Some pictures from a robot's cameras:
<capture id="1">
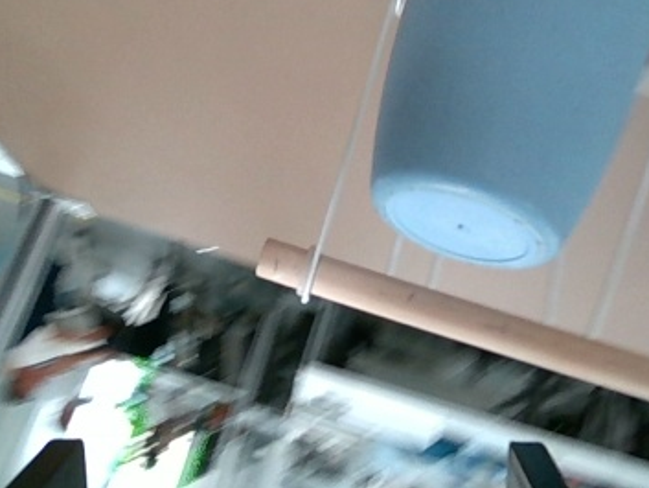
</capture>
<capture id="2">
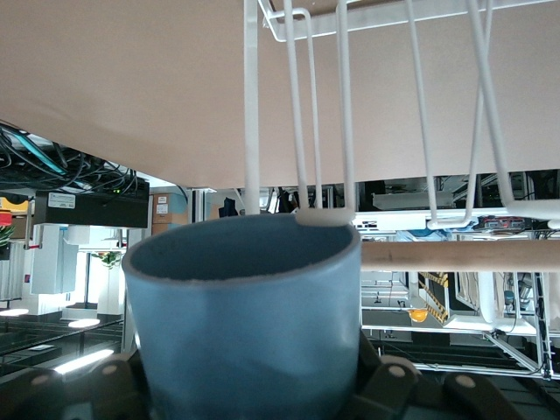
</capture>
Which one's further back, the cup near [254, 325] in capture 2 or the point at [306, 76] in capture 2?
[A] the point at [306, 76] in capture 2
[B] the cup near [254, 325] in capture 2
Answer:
A
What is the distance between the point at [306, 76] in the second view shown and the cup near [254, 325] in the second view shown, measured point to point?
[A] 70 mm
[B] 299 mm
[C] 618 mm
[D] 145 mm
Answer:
B
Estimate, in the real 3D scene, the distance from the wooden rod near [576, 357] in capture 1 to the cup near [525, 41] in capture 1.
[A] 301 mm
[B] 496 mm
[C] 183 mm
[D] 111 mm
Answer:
D
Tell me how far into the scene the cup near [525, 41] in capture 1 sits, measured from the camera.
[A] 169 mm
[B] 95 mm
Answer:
A
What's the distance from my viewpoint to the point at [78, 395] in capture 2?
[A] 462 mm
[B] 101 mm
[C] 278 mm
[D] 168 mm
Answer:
B
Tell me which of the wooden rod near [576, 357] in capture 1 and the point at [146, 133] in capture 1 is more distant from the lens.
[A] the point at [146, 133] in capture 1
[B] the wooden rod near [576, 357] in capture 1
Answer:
A
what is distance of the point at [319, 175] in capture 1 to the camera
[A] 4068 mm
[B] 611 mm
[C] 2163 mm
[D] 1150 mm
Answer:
B
